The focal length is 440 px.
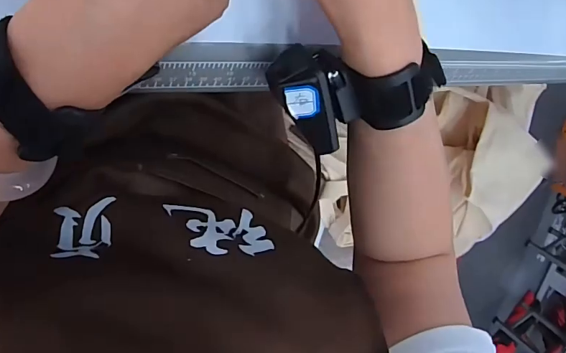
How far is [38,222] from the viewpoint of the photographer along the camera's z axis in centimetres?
25.5

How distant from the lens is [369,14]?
0.688 ft

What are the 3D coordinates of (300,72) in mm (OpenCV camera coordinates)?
(10, -54, 233)

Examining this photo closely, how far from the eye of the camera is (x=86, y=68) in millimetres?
143

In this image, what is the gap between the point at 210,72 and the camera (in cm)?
27.1

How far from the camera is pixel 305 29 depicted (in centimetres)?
28.1

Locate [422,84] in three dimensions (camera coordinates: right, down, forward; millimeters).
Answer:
(80, -46, 235)

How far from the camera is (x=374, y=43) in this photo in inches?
8.57

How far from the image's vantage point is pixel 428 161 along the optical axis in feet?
0.940

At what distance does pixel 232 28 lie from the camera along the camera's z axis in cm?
25.8

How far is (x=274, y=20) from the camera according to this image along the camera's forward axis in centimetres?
26.8
